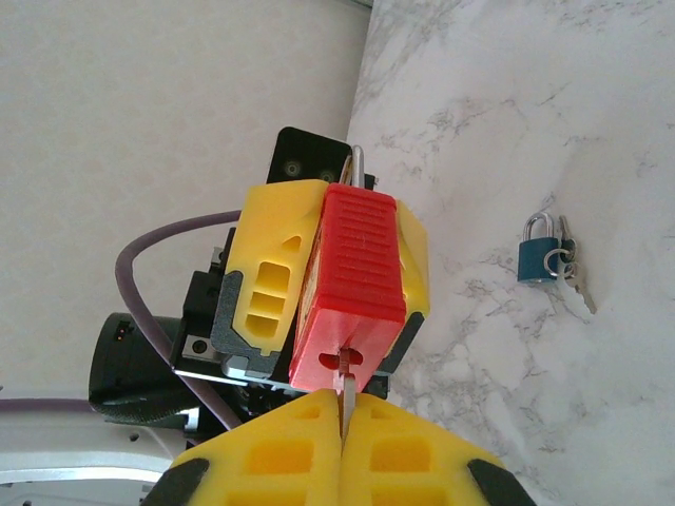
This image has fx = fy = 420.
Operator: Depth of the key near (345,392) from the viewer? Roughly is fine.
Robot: Around 3 inches.
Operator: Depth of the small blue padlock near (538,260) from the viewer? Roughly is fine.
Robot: Around 9 inches.
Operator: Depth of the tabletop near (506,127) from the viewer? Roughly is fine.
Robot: Around 12 inches.
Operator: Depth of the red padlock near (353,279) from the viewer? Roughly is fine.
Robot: Around 4 inches.
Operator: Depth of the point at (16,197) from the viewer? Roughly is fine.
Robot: Around 24 inches.
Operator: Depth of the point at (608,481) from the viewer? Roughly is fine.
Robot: Around 7 inches.
